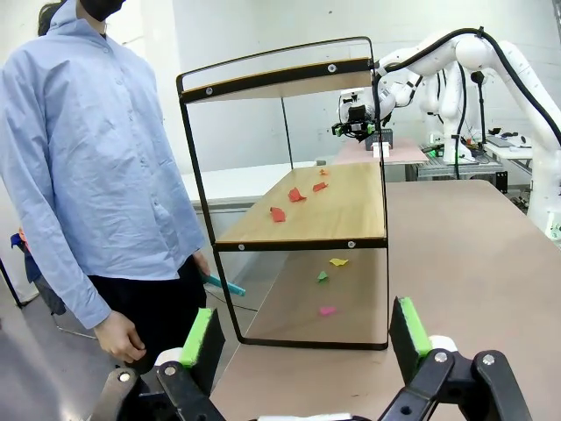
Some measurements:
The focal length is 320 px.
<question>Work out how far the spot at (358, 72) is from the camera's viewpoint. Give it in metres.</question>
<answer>About 0.269 m.</answer>
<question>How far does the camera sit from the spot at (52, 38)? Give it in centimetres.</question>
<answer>Roughly 44.0 cm.</answer>
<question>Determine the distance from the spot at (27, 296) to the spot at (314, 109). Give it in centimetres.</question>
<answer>Roughly 373.0 cm in a straight line.</answer>
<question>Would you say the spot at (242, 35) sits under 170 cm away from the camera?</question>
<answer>no</answer>
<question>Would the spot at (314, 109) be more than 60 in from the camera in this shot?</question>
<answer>yes</answer>
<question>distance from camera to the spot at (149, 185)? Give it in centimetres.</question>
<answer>It's 62.1 cm away.</answer>
